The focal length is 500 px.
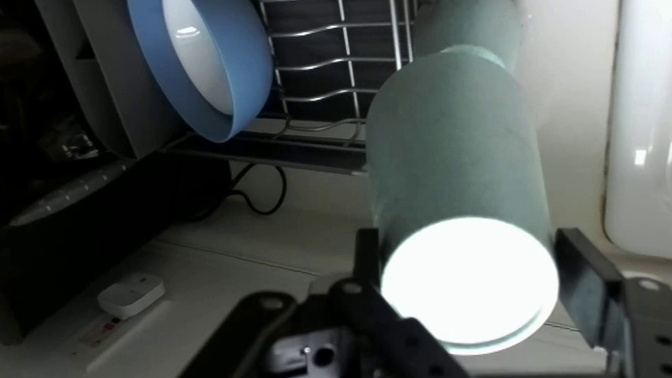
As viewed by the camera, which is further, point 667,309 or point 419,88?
point 419,88

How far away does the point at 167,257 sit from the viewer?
669 millimetres

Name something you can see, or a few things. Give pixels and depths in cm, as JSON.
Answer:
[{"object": "blue bowl", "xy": [246, 51], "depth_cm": 45.3}, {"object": "cup", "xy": [459, 148], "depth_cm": 16.2}]

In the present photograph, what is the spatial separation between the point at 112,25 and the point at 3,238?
8.83 inches

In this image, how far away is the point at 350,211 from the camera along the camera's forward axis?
2.109ft

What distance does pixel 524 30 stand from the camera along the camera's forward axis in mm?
425

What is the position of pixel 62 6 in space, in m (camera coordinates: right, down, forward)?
(-0.260, -0.174, 0.509)

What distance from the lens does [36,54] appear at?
2.436 ft

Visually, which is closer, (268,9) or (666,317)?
(666,317)

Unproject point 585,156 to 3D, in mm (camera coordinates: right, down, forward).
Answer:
(232, -30, 452)

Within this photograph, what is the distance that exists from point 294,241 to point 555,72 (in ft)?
1.20

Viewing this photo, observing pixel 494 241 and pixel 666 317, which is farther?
pixel 494 241

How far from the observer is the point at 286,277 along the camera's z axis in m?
0.60

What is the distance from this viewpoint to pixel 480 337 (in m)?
0.16

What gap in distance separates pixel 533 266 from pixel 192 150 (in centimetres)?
47.3

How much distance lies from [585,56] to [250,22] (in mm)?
292

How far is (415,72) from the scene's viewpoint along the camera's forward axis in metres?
0.20

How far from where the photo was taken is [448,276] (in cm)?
15.5
